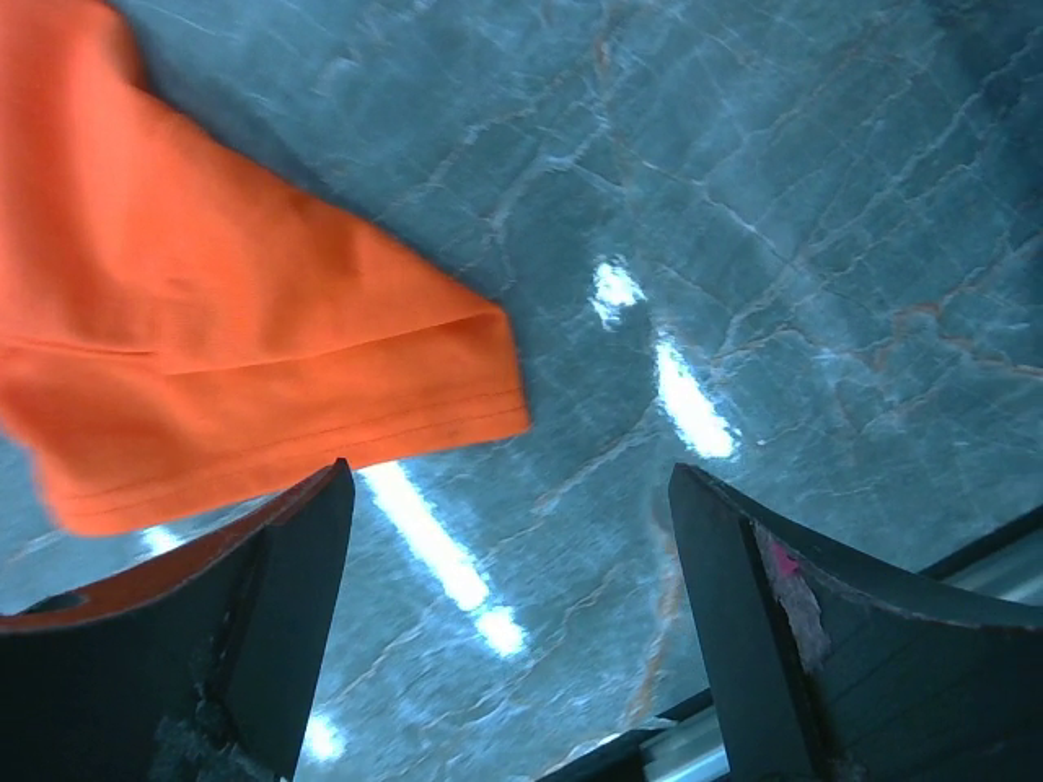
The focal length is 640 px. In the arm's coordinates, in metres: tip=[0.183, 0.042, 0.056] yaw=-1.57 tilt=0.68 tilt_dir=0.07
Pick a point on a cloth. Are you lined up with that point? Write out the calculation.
Cloth: at (215, 334)
Spot straight below the gripper: (519, 433)
Offset right in the image ≈ -0.085 m
Offset up in the image ≈ 0.031 m
Image right, in the arm's axes = (cos(yaw), sin(yaw)) = (cos(-1.57), sin(-1.57)) = (0.001, -1.000)
Image up, in the arm's axes = (-sin(yaw), cos(yaw)) = (1.000, 0.001)
Move = offset right · image right + offset up · image up = -0.085 · (0.001, -1.000) + 0.031 · (1.000, 0.001) = (0.031, 0.085) m
Goal = tip + move = (0.183, 0.042) + (0.031, 0.085) = (0.214, 0.127) m
Length of the move = √(0.031² + 0.085²) = 0.090 m
Lined up (within 0.02 m)? 0.090 ≥ 0.02, so no
